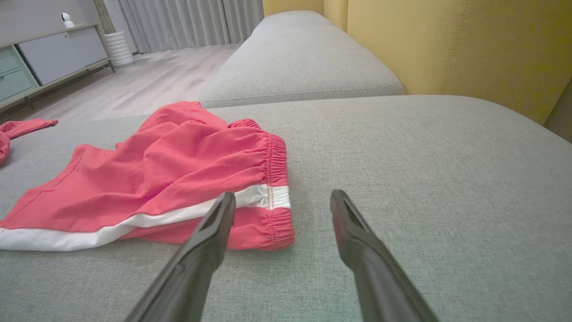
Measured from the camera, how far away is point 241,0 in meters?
3.233

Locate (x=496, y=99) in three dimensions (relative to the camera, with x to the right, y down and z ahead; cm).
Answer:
(45.6, -13.3, 51.8)

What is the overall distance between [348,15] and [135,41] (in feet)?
11.452

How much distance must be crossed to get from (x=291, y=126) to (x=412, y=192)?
0.176 meters

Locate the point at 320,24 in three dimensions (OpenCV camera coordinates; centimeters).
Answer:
(19.3, -77.5, 140.3)

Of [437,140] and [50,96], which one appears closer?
[437,140]

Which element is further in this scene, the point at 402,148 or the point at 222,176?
the point at 402,148

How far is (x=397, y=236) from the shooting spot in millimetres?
183

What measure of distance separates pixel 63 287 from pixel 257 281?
155mm

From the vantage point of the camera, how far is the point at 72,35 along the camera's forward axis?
211.0 cm

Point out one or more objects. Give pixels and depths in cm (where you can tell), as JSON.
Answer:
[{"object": "garment", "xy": [164, 179]}, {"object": "yellow backrest", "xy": [451, 41], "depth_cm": 49.0}]

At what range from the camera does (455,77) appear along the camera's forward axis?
0.515 meters

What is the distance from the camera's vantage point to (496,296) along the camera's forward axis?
14.3 cm

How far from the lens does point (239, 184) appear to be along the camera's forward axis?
17.7 centimetres

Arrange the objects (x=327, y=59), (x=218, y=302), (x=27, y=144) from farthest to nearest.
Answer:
(x=327, y=59)
(x=27, y=144)
(x=218, y=302)

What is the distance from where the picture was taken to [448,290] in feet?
0.490

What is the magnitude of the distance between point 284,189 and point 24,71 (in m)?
2.593

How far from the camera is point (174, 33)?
3.464 meters
